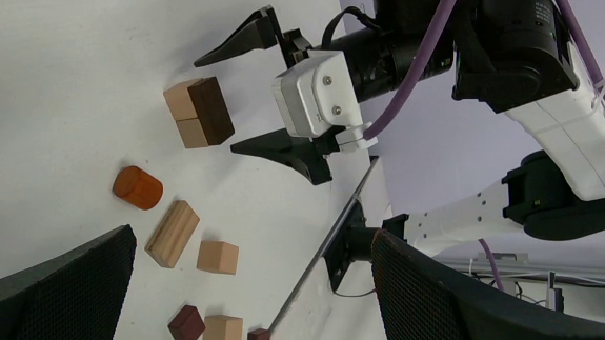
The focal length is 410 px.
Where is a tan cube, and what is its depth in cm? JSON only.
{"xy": [218, 256], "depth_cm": 41.9}
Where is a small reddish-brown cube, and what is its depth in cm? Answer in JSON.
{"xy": [187, 327], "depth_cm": 39.4}
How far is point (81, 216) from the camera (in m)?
0.317
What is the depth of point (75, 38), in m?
0.317
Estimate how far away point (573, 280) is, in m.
0.875
